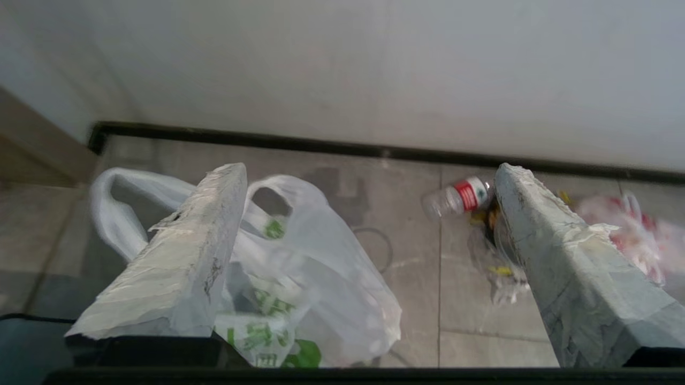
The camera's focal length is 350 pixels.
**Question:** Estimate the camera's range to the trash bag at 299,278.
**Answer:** 44.9 cm

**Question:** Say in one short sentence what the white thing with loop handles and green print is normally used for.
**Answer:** It is normally used for carrying shopping or other items.

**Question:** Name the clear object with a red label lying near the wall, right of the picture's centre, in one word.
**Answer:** Bottle

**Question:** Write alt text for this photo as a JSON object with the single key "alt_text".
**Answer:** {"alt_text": "Two gripper fingers wrapped in white tape above a grey tiled floor, with plastic bags and a clear bottle lying near a pale wall."}

